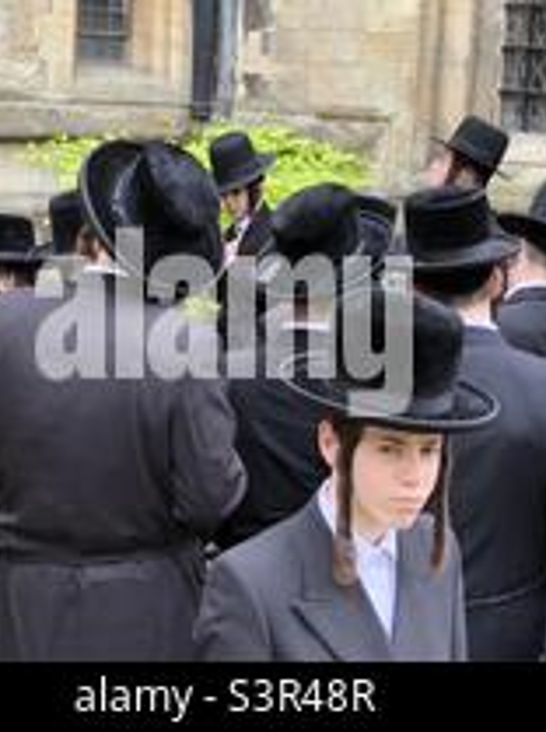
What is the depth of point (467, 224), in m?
3.912
